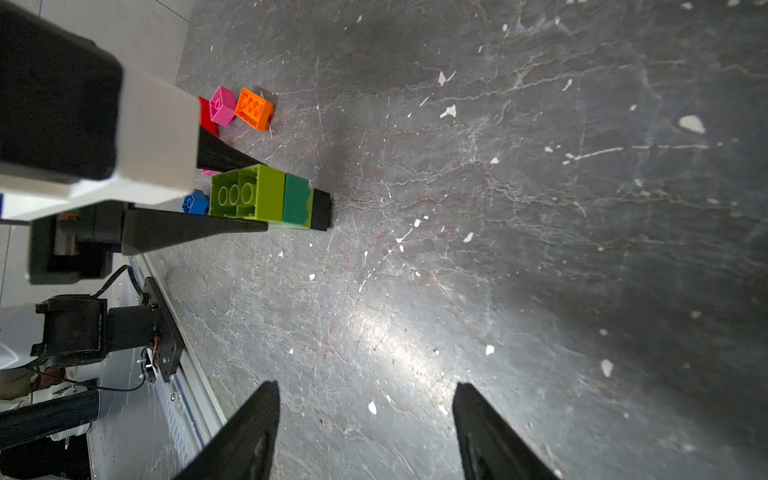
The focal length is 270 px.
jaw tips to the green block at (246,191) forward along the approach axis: 11.5 cm
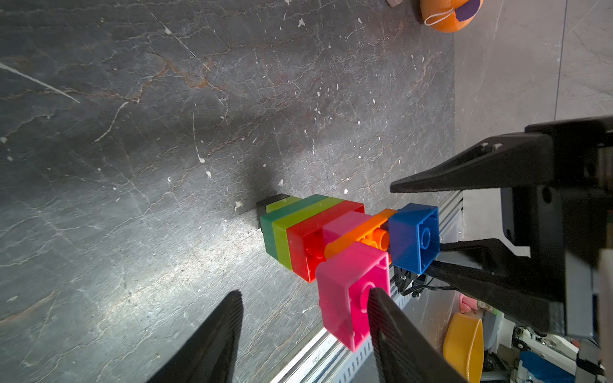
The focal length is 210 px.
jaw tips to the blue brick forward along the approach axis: 4.0 cm
